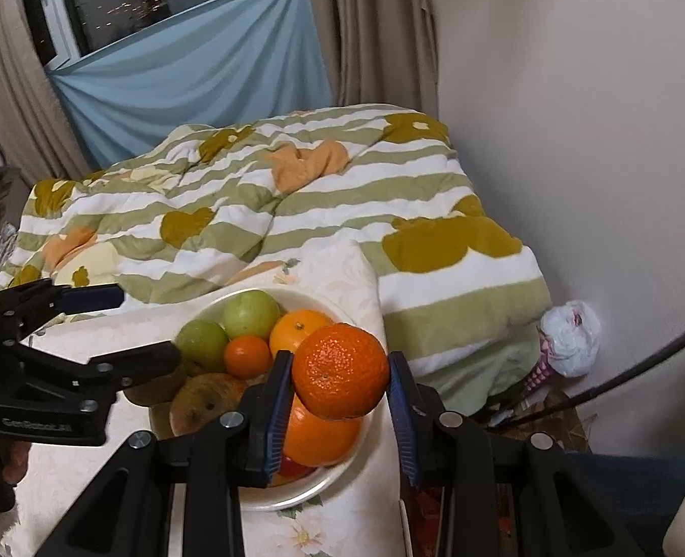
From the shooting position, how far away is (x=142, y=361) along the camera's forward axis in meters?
0.123

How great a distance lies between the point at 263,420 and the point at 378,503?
16.7 centimetres

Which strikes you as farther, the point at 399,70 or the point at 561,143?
the point at 399,70

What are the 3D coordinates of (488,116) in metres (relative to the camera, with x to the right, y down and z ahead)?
(0.427, -0.474, 0.748)

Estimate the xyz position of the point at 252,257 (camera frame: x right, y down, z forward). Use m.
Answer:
(-0.186, -0.043, 0.623)

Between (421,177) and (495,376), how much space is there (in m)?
0.469

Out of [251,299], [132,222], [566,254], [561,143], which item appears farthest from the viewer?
[132,222]

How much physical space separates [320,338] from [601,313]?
25.04 inches

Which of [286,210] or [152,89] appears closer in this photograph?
[286,210]

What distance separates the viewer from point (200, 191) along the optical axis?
82.1 cm

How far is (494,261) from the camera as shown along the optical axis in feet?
1.361

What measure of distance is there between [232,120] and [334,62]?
0.553m

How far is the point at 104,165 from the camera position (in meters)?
1.230

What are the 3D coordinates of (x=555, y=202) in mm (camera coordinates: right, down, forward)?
(479, -173, 563)

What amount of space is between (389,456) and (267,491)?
9.6 centimetres

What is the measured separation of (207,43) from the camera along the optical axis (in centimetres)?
95.8

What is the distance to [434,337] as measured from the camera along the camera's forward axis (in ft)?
1.381

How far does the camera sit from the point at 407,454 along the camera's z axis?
7.4 cm

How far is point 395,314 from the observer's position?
434 mm

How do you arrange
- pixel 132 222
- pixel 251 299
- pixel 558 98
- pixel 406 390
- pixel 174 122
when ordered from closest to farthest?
pixel 406 390 < pixel 251 299 < pixel 558 98 < pixel 132 222 < pixel 174 122

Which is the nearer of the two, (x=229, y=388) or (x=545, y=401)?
(x=229, y=388)

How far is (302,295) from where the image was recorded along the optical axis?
275 millimetres

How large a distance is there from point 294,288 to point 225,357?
0.292 ft
